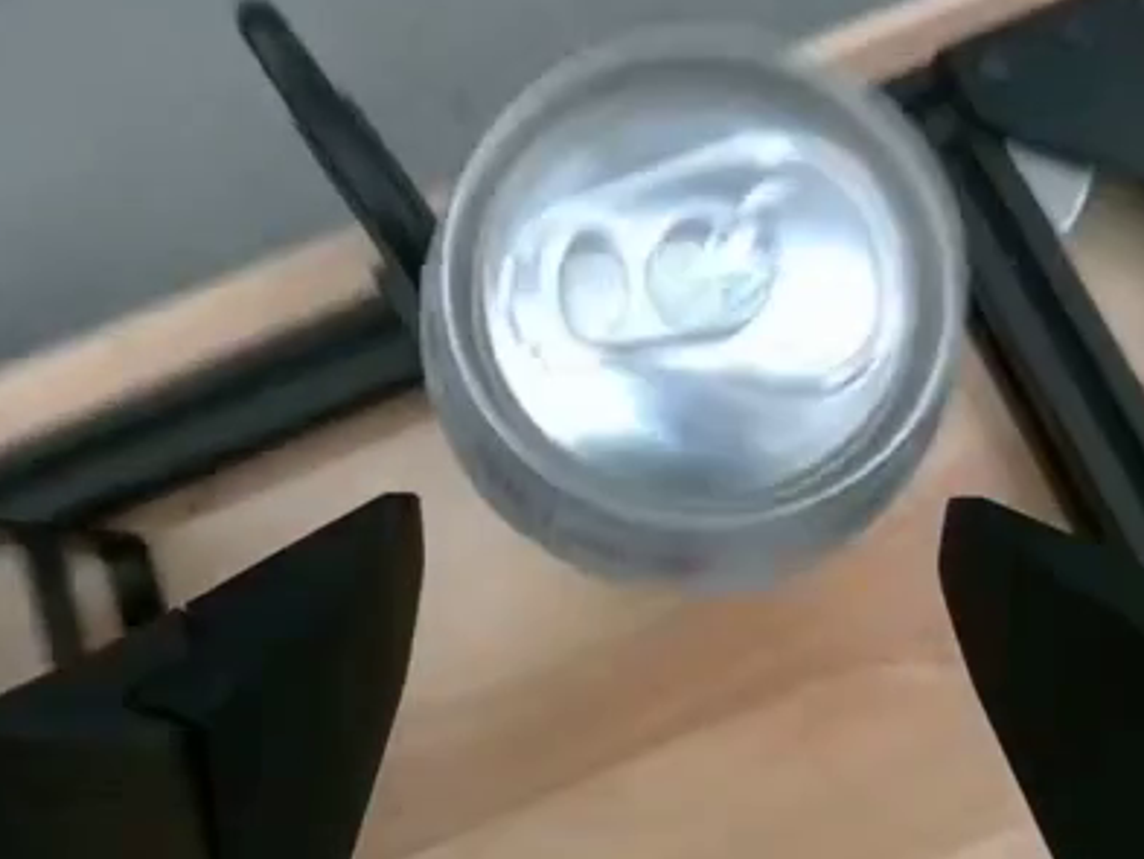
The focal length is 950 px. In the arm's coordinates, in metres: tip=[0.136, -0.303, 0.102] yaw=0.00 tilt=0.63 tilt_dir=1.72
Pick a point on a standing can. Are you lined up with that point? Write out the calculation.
Standing can: at (694, 298)
Spot straight below the gripper: (689, 536)
Gap right in the image ~ 0.001 m
Gap up in the image ~ 0.028 m
Image right, in the arm's axes = (cos(yaw), sin(yaw)) = (cos(0.00), sin(0.00)) = (1.000, 0.000)
Image up, in the arm's axes = (-sin(yaw), cos(yaw)) = (0.000, 1.000)
Move = gap right * image right + gap up * image up = 0.001 * (1.000, 0.000) + 0.028 * (0.000, 1.000) = (0.001, 0.028) m
Goal = tip + move = (0.136, -0.303) + (0.001, 0.028) = (0.137, -0.275) m
Distance to move = sqrt(0.001**2 + 0.028**2) = 0.028 m
Lined up (within 0.02 m)? 0.028 >= 0.02, so no
